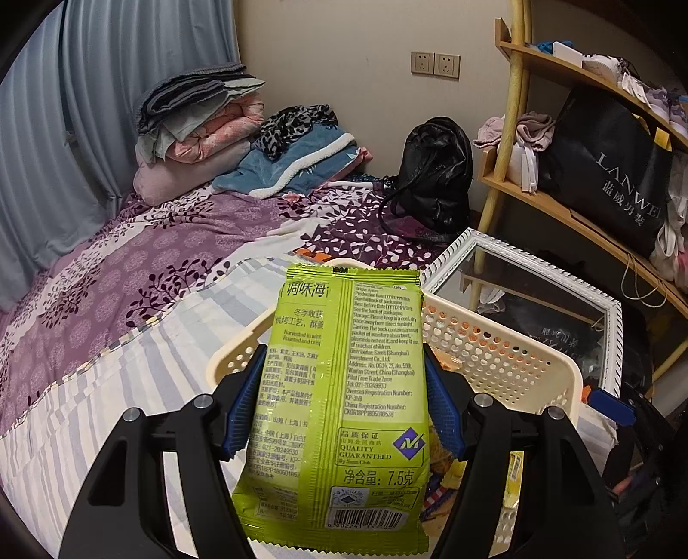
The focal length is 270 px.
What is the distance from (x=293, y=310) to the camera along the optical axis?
0.367 feet

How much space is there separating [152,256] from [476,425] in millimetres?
855

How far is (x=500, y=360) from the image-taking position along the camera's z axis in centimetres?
21.5

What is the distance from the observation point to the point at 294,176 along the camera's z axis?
88.6 cm

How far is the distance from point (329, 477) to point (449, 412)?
0.05 meters

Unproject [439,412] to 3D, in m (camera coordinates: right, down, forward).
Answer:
(0.034, 0.046, 0.081)

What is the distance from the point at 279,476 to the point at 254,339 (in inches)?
6.38

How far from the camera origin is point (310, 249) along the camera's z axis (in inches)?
24.79

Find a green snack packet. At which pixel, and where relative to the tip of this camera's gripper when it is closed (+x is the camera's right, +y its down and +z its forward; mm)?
(340, 387), offset (0, 3, -40)

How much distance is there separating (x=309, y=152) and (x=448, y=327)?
34.76 inches

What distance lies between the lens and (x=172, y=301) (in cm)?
51.9

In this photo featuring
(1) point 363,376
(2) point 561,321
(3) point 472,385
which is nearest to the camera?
(1) point 363,376

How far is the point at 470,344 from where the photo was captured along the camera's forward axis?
0.766 feet

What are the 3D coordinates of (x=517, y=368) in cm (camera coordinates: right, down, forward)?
(17.2, 8.5, 20.7)

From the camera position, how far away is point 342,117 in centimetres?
95.3

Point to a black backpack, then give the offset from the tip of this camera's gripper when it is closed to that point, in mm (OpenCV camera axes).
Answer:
[434,172], offset (243, -318, 485)

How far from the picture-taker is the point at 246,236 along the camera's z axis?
2.252 feet

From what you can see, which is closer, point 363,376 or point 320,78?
point 363,376

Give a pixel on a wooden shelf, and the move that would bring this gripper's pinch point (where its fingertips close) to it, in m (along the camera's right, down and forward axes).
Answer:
(559, 211), offset (0.451, -0.181, 0.264)

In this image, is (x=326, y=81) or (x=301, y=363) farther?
(x=326, y=81)

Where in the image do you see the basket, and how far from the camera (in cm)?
(495, 357), 21.8 cm
